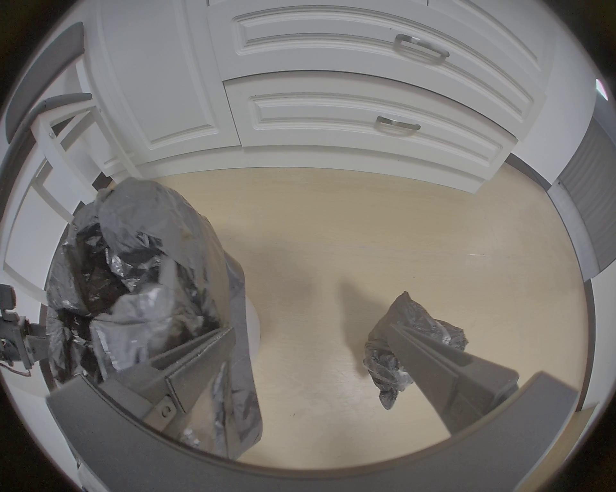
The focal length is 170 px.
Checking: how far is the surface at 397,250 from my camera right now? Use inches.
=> I'd say 13.2 inches.
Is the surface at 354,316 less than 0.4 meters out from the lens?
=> Yes
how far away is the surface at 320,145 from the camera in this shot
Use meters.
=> About 0.392 meters.
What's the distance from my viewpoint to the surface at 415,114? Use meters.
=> 0.276 meters or so.
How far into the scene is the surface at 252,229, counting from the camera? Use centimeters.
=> Maybe 37.1 centimeters.
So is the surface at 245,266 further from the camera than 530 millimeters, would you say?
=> No
